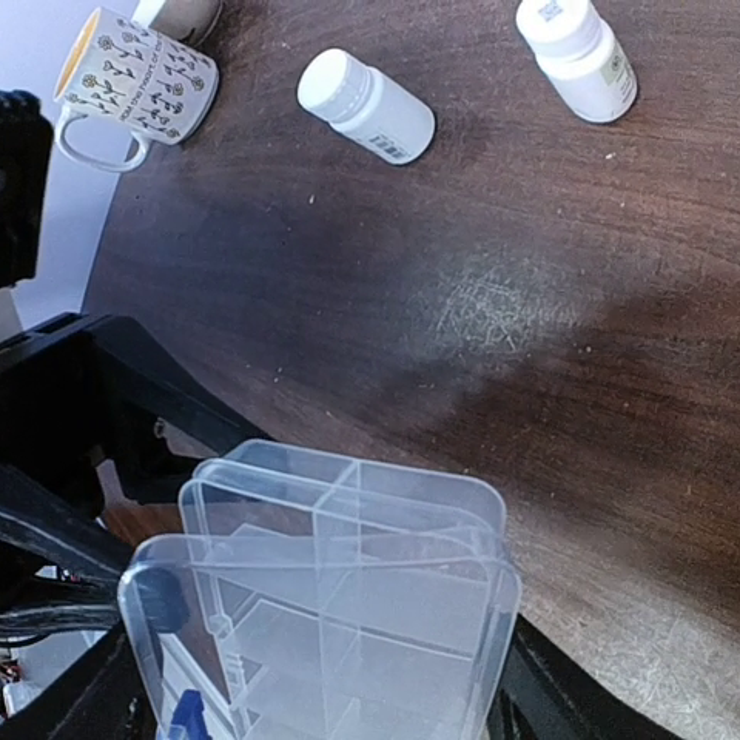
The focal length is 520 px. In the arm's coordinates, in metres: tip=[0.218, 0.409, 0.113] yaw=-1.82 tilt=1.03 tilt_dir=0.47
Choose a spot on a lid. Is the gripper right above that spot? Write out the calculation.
Lid: at (560, 30)
Going straight down, the gripper lands at: (321, 646)
Gap right in the image ≈ 0.060 m
Gap up in the image ≈ 0.157 m
Image right, in the arm's axes = (cos(yaw), sin(yaw)) = (cos(-1.82), sin(-1.82)) = (-0.247, -0.969)
Image up, in the arm's axes = (-sin(yaw), cos(yaw)) = (0.969, -0.247)
Move = gap right * image right + gap up * image up = 0.060 * (-0.247, -0.969) + 0.157 * (0.969, -0.247) = (0.137, -0.097) m
Target = tip + move = (0.218, 0.409) + (0.137, -0.097) = (0.355, 0.312) m
Distance to move = sqrt(0.137^2 + (-0.097)^2) = 0.168 m
Lined up (within 0.02 m)? 0.168 >= 0.02, so no
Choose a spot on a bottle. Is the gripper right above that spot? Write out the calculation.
Bottle: at (347, 93)
Going straight down, the gripper lands at: (321, 646)
Gap right in the image ≈ -0.024 m (as if seen from straight overhead; perspective puts the point's pixel right of the landing spot)
Gap up in the image ≈ 0.182 m
Image right, in the arm's axes = (cos(yaw), sin(yaw)) = (cos(-1.82), sin(-1.82)) = (-0.247, -0.969)
Image up, in the arm's axes = (-sin(yaw), cos(yaw)) = (0.969, -0.247)
Move = gap right * image right + gap up * image up = -0.024 * (-0.247, -0.969) + 0.182 * (0.969, -0.247) = (0.182, -0.022) m
Target = tip + move = (0.218, 0.409) + (0.182, -0.022) = (0.400, 0.387) m
Distance to move = sqrt(0.182^2 + (-0.022)^2) = 0.183 m
Lined up (within 0.02 m)? 0.183 >= 0.02, so no
